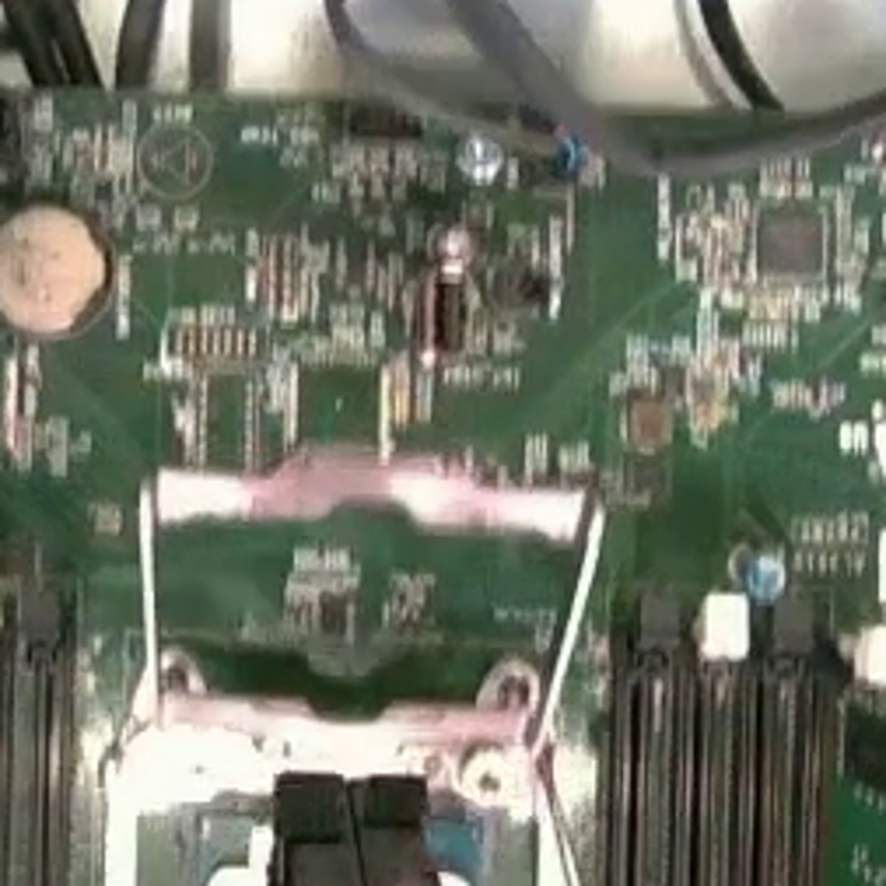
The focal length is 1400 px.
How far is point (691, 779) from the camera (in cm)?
22.5
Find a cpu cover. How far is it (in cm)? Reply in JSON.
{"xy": [365, 481], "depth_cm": 22.6}
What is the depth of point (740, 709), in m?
0.22
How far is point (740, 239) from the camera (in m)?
0.23
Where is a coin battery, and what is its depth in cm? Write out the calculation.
Location: (43, 264)
Opposite edges: (0, 220), (94, 314)
Span in the image = sqrt((94 - 0)**2 + (314 - 220)**2) = 133 px
Actual span ~ 2.1 cm
Depth = focal length * actual span / span in the image = 1400 * 2.1 / 133 = 22.1 cm
